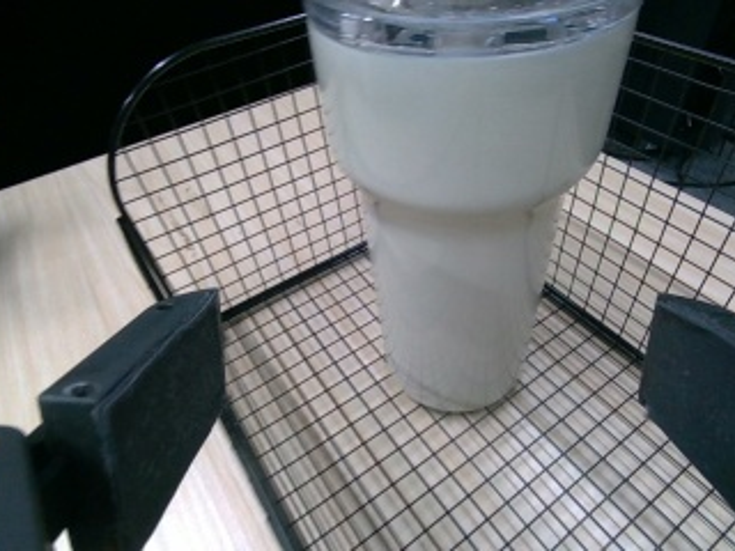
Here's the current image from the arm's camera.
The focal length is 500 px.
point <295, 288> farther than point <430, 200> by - 19.5 centimetres
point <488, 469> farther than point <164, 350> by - 17.0 centimetres
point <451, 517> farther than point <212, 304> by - 13.9 centimetres
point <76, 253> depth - 39.8 centimetres
